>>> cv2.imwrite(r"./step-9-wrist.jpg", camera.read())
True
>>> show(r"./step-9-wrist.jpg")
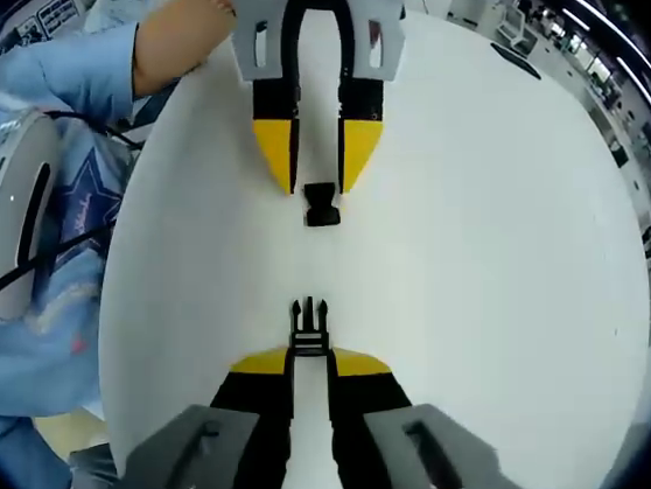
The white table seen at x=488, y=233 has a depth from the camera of 15.7 cm.
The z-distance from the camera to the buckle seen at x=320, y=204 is 15.0 cm.
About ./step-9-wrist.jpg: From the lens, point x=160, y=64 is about 15.9 cm away.
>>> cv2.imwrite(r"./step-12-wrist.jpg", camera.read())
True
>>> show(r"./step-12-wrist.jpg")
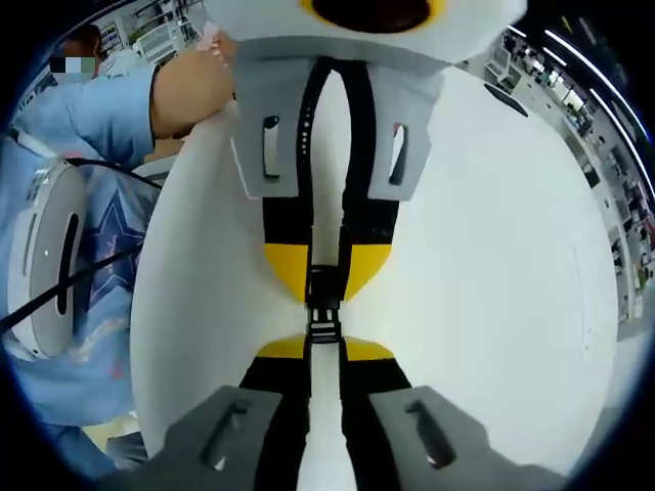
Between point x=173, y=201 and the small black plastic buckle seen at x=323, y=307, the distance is 16.1 cm.
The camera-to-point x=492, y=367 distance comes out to 11.8 cm.
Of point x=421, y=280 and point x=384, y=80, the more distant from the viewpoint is point x=421, y=280.
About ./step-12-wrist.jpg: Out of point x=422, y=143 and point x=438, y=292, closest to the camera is point x=422, y=143.
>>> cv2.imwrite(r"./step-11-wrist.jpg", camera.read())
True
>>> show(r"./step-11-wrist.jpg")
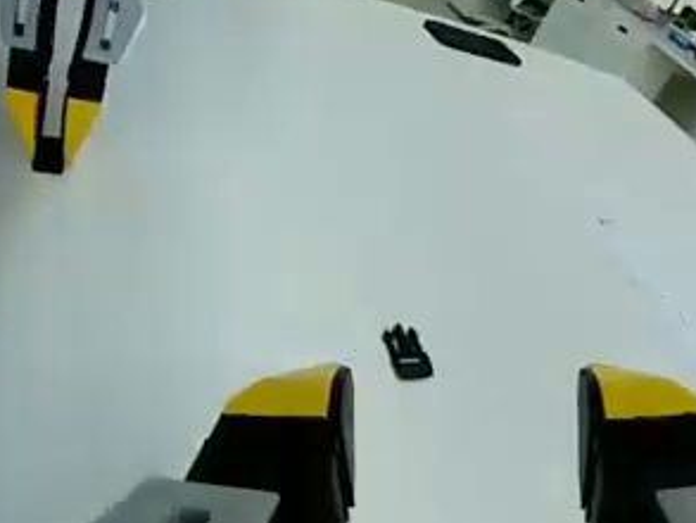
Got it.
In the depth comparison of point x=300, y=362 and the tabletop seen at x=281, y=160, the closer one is point x=300, y=362.
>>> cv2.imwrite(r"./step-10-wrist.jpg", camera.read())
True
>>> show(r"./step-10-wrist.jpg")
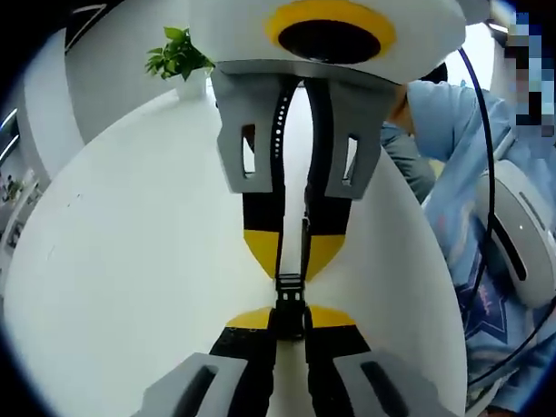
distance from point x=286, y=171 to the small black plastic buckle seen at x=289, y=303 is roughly 16.2 cm
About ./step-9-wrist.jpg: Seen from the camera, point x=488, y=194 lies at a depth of 16.9 cm.
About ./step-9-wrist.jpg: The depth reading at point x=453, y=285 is 14.3 cm.
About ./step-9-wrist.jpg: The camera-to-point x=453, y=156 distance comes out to 17.8 cm.
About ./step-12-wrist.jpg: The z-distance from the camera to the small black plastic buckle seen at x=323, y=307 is 13.0 cm.
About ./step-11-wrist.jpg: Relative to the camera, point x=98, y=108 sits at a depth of 24.7 cm.
